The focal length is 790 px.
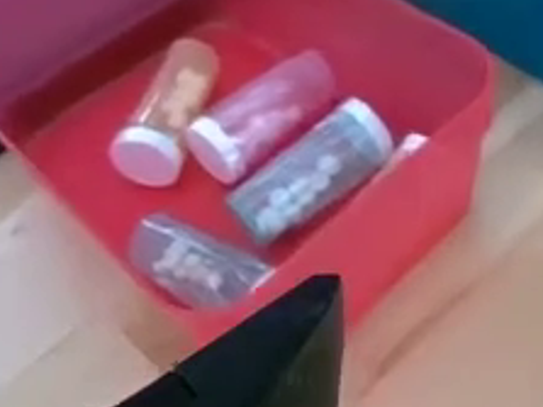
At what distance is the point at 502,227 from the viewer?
0.285 m

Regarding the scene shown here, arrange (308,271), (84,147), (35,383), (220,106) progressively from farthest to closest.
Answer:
(84,147) → (220,106) → (35,383) → (308,271)

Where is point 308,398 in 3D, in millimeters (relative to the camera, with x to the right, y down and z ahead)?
(5, 23, 94)

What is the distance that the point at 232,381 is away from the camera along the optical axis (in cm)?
7.7

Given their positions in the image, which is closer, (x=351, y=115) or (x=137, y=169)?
(x=351, y=115)

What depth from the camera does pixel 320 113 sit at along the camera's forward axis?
329mm

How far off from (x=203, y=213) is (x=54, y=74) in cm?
9.0

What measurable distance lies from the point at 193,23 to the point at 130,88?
0.147 feet

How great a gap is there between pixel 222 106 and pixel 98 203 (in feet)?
0.211

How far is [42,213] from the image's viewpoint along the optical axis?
1.105 feet

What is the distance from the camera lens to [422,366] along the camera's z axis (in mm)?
260

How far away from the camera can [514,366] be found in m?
0.252

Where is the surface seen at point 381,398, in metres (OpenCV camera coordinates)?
(0.036, 0.064, 0.257)

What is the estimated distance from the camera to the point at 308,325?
0.300ft

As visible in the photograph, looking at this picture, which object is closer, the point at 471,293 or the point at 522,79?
the point at 471,293

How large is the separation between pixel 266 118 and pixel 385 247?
0.086 metres

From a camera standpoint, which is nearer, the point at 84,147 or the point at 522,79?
the point at 522,79

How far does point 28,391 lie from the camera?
11.34 inches

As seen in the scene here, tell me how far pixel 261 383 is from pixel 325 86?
260 millimetres

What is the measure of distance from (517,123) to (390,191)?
11.2 centimetres

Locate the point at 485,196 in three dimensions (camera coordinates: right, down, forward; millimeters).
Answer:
(82, -3, 295)

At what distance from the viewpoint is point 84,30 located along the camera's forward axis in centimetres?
34.5

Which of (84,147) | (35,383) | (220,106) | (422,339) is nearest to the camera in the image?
(422,339)
